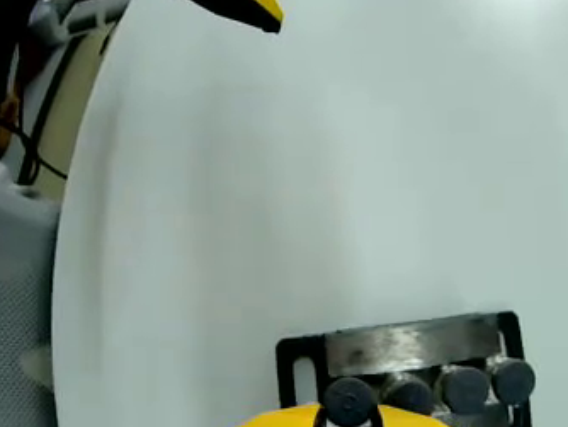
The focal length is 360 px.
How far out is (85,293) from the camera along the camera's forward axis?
22.5 centimetres

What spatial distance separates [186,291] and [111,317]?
0.060m

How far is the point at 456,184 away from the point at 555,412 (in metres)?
0.159

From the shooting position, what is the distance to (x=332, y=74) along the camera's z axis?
0.860 feet

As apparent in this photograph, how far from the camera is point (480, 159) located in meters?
0.215

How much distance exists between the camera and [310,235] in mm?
213

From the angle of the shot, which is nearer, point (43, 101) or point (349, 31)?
point (349, 31)

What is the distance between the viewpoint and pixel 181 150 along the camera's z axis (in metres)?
0.256

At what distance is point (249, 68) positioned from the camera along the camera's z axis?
0.279m

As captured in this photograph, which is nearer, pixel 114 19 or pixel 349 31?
pixel 349 31

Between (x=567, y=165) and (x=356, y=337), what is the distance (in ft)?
0.668

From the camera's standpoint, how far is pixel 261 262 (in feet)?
0.695

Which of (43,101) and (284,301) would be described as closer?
(284,301)

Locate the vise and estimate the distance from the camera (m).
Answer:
(340, 349), 0.144 m

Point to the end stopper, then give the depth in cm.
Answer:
[351, 400], 10.7 cm

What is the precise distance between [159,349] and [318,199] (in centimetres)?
13.6

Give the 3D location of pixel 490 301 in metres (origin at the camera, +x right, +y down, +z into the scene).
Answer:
(0.118, 0.051, 0.178)

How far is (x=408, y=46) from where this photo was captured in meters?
0.264

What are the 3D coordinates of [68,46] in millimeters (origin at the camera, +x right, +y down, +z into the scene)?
(-1161, -875, 1508)
